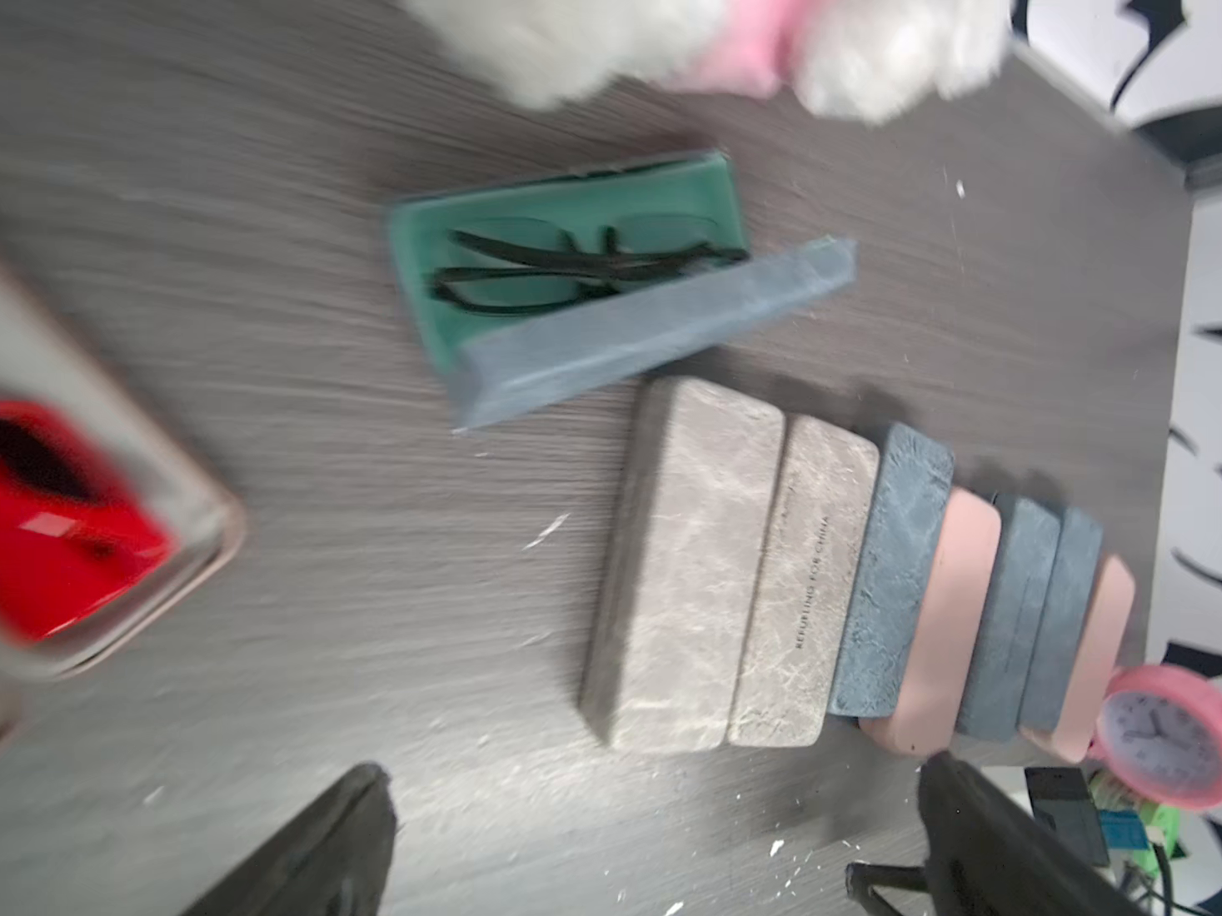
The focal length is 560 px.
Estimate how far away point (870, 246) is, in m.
0.343
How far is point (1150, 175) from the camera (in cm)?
52.8
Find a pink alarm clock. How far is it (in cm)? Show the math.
Position in the image: (1180, 740)
Edge pixels: (1181, 807), (1221, 693)
Size in pixels = √((1221 − 1181)² + (807 − 693)²) = 121 px
True size ≈ 10.1 cm
Distance from the camera = focal length × true size ÷ size in pixels = 560 × 10.1 ÷ 121 = 46.7 cm
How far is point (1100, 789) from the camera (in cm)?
53.0
